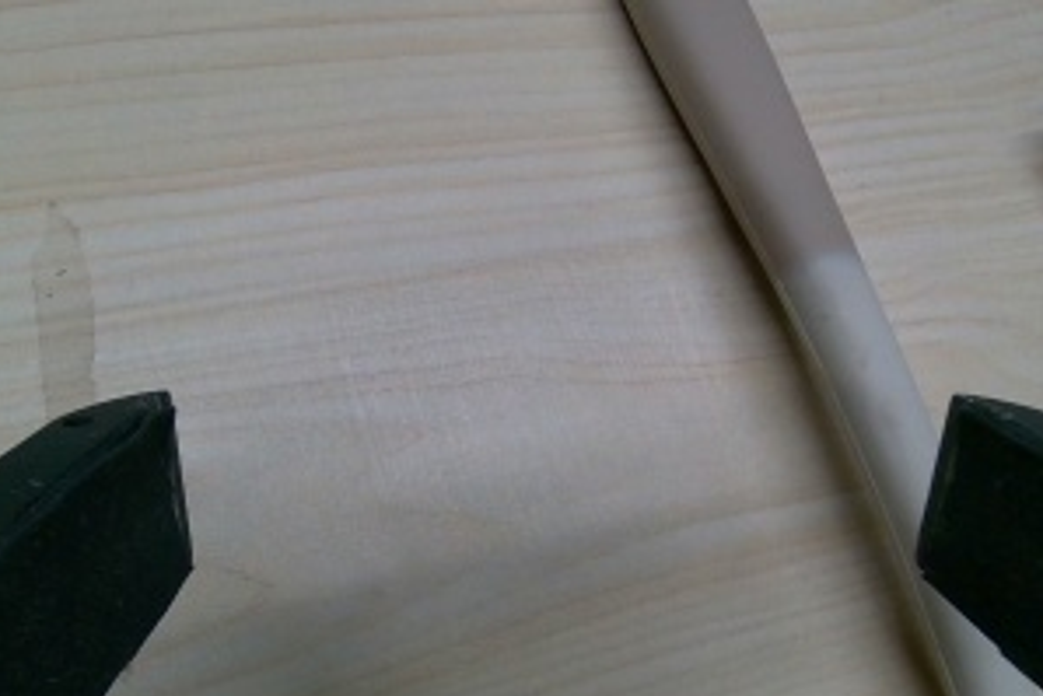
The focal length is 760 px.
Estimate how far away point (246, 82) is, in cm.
15.9
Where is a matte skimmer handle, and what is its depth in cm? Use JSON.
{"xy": [824, 278], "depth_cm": 13.9}
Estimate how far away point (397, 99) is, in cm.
16.1
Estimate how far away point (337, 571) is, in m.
0.13
